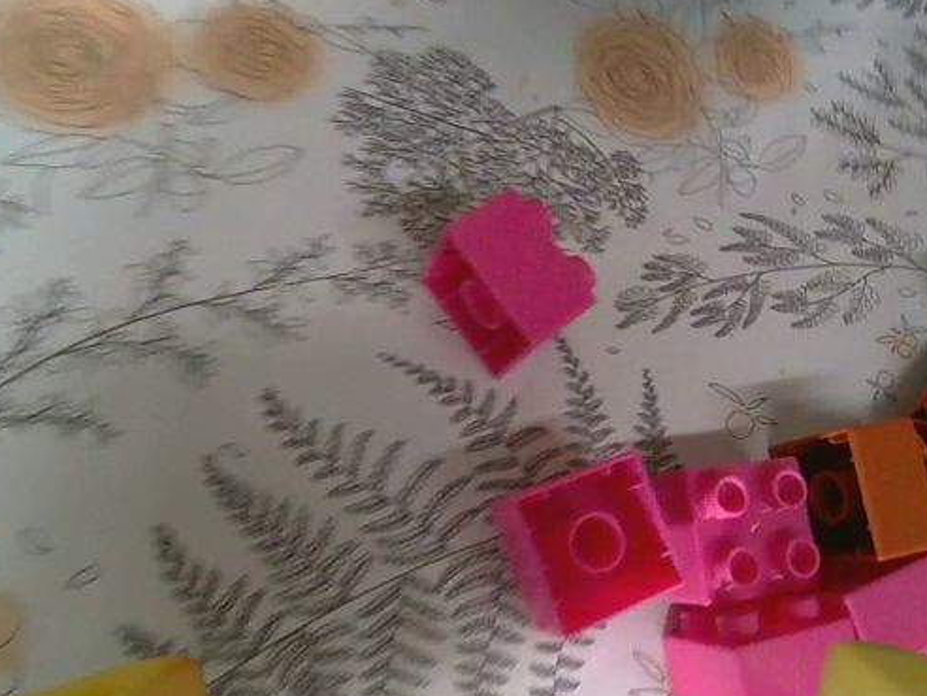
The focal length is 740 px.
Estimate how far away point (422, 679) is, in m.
0.165
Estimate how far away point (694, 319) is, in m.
0.202
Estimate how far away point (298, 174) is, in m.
0.180
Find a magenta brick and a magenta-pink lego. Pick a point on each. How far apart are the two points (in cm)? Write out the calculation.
Magenta brick: at (745, 662), depth ~ 15.3 cm
Magenta-pink lego: at (505, 285), depth ~ 15.5 cm
Difference across the image ~ 9.4 cm
Depth difference = 15.5 - 15.3 = 0.2 cm
Distance = sqrt(difference across the image**2 + depth difference**2) = sqrt(9.4**2 + 0.2**2) = 9.4 cm
